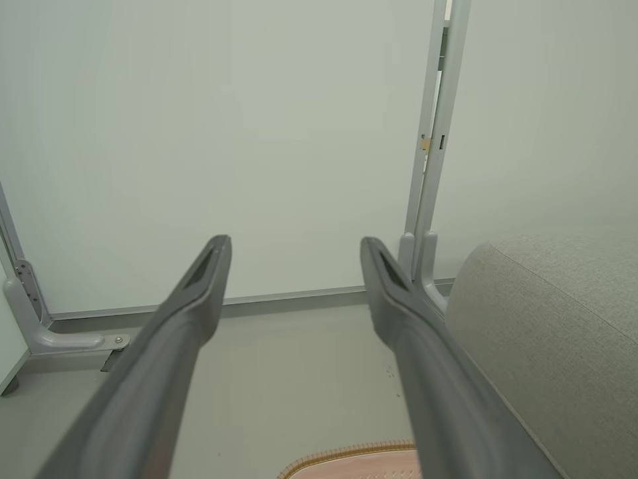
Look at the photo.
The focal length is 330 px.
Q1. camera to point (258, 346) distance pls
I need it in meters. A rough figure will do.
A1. 0.82 m

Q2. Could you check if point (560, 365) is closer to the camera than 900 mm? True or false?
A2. true

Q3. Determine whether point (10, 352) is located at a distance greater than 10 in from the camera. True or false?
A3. true

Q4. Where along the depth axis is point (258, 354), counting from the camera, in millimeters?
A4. 797 mm

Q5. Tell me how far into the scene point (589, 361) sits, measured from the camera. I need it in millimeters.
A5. 446 mm

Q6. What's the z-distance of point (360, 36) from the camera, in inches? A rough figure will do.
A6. 27 in

